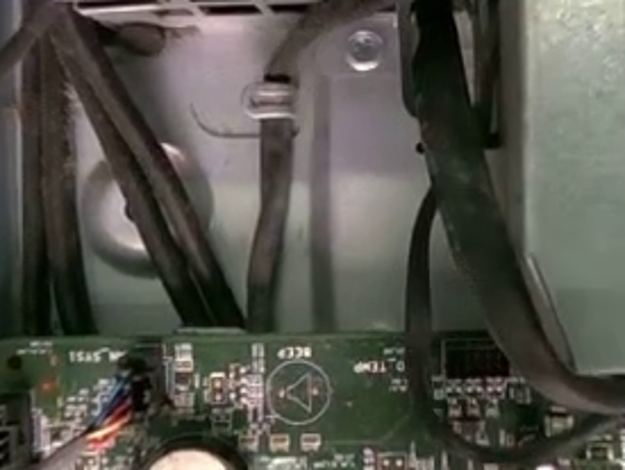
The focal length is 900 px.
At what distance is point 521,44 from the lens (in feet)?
0.296

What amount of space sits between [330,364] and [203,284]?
1.26 inches

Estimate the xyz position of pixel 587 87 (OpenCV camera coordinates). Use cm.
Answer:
(2.8, -1.5, 8.8)

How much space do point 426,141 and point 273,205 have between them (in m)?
0.088

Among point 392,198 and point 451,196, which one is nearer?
point 451,196

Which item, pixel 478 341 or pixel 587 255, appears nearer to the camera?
pixel 587 255

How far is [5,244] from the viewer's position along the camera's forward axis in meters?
0.192

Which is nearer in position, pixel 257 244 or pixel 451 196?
pixel 451 196

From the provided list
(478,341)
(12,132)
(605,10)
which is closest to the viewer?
(605,10)

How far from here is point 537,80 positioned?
0.089m

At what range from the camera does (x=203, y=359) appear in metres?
0.179

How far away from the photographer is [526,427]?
17.2 centimetres

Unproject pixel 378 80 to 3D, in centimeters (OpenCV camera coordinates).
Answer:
(1.4, -3.2, 18.5)

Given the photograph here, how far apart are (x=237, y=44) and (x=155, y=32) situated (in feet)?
0.055

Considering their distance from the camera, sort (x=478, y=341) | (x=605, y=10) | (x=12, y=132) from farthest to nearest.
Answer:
(x=12, y=132) > (x=478, y=341) > (x=605, y=10)

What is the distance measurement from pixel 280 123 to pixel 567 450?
0.087 metres

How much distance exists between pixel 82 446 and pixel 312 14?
87 millimetres

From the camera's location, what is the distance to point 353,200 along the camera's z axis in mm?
188

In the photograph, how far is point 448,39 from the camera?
0.108 meters

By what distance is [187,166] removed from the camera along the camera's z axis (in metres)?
0.194

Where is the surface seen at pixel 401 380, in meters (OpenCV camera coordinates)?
(0.017, 0.028, 0.175)

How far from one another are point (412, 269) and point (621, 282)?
9.0cm

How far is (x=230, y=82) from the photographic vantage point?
0.193 metres
